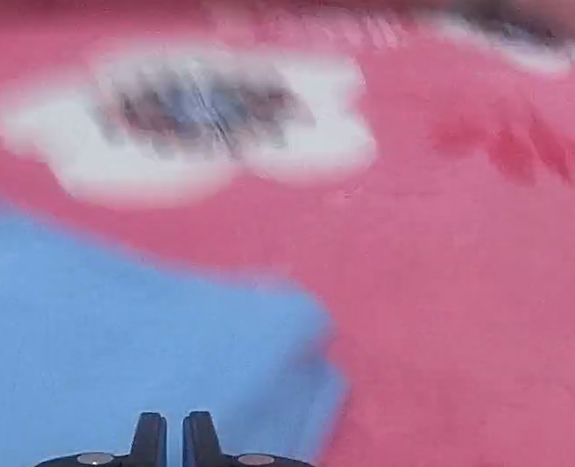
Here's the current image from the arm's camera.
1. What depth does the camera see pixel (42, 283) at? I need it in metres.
around 0.239 metres
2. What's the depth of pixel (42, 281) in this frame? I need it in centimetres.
around 24.0 centimetres
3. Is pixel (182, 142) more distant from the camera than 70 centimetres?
no
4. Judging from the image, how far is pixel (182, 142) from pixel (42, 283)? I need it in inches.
around 6.9 inches
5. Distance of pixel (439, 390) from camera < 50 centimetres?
yes
